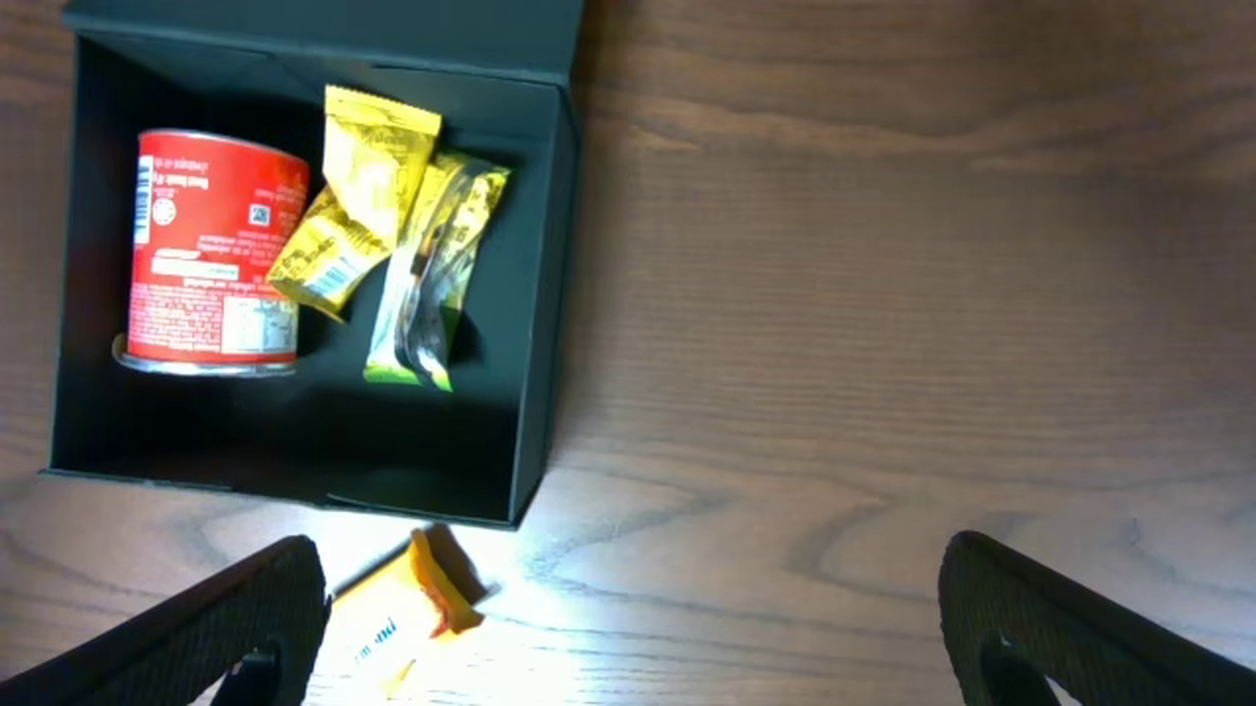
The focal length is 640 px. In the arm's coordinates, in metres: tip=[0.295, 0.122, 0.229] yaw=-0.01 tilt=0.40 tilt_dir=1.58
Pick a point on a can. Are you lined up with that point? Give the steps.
Can: at (220, 185)
Where the gripper would land: (627, 405)
Error right in the image ~ -0.170 m
Error up in the image ~ 0.098 m
Image right, in the arm's axes = (cos(yaw), sin(yaw)) = (cos(-0.01), sin(-0.01)) = (1.000, -0.010)
Image up, in the arm's axes = (-sin(yaw), cos(yaw)) = (0.010, 1.000)
Move = error right * image right + error up * image up = -0.170 * (1.000, -0.010) + 0.098 * (0.010, 1.000) = (-0.169, 0.100) m
Target = tip + move = (0.295, 0.122) + (-0.169, 0.100) = (0.126, 0.222) m
Length of the move = sqrt((-0.169)**2 + 0.100**2) = 0.196 m
Lined up (within 0.02 m)? 0.196 >= 0.02, so no
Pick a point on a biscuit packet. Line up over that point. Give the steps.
Biscuit packet: at (381, 134)
Where the gripper would land: (627, 405)
Error right in the image ~ -0.110 m
Error up in the image ~ 0.126 m
Image right, in the arm's axes = (cos(yaw), sin(yaw)) = (cos(-0.01), sin(-0.01)) = (1.000, -0.010)
Image up, in the arm's axes = (-sin(yaw), cos(yaw)) = (0.010, 1.000)
Move = error right * image right + error up * image up = -0.110 * (1.000, -0.010) + 0.126 * (0.010, 1.000) = (-0.109, 0.127) m
Target = tip + move = (0.295, 0.122) + (-0.109, 0.127) = (0.186, 0.249) m
Length of the move = sqrt((-0.109)**2 + 0.127**2) = 0.167 m
Lined up to begin with (within 0.02 m)? 0.167 >= 0.02, so no
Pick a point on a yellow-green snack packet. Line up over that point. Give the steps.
Yellow-green snack packet: at (464, 183)
Where the gripper would land: (627, 405)
Error right in the image ~ -0.076 m
Error up in the image ~ 0.107 m
Image right, in the arm's axes = (cos(yaw), sin(yaw)) = (cos(-0.01), sin(-0.01)) = (1.000, -0.010)
Image up, in the arm's axes = (-sin(yaw), cos(yaw)) = (0.010, 1.000)
Move = error right * image right + error up * image up = -0.076 * (1.000, -0.010) + 0.107 * (0.010, 1.000) = (-0.075, 0.108) m
Target = tip + move = (0.295, 0.122) + (-0.075, 0.108) = (0.220, 0.230) m
Length of the move = sqrt((-0.075)**2 + 0.108**2) = 0.131 m
Lined up to begin with (within 0.02 m)? 0.131 >= 0.02, so no
